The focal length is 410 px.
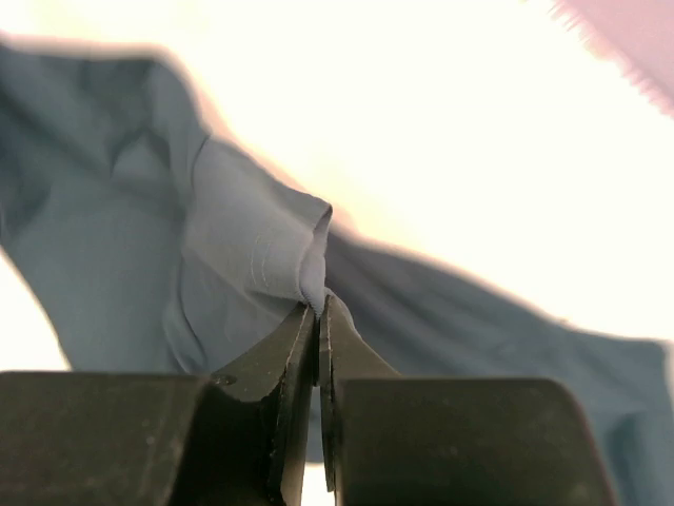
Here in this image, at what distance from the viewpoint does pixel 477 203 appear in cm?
38.5

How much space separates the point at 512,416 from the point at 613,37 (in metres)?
0.56

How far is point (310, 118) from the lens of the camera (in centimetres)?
39.6

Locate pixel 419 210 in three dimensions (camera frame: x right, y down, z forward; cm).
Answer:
(7.6, -4.5, 38.0)

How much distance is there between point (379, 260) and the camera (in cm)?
35.4

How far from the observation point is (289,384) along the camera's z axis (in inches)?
2.99

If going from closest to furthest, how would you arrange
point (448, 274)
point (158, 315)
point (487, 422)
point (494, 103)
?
1. point (487, 422)
2. point (158, 315)
3. point (448, 274)
4. point (494, 103)

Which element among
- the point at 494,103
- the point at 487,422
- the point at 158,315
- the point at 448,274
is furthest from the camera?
the point at 494,103

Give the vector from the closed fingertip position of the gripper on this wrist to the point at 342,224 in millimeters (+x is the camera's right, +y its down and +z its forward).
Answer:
(11, -48, 224)

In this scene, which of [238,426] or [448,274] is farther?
[448,274]

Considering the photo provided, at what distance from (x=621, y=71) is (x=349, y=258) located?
1.201ft

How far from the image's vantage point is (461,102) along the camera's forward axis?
0.41 metres

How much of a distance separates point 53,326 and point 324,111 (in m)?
0.30

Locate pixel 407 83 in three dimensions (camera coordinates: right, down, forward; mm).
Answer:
(70, -175, 411)

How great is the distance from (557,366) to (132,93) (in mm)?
449

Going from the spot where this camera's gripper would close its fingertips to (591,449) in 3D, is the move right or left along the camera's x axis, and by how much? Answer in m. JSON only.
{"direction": "right", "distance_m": 0.026}

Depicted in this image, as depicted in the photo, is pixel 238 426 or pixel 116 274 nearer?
pixel 238 426

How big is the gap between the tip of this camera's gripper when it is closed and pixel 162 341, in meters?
0.23

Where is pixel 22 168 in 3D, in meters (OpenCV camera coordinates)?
(-0.275, -0.080, 0.357)

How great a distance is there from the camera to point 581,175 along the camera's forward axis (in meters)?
0.40

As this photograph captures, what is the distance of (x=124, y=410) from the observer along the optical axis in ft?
0.11

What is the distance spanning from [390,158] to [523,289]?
17.1cm

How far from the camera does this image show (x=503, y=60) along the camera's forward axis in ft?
1.39

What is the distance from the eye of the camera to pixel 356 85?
407 millimetres

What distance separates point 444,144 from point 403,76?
0.08 meters

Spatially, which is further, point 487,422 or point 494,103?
point 494,103

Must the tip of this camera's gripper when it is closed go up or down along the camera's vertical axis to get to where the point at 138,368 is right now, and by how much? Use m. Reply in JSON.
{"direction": "down", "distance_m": 0.069}
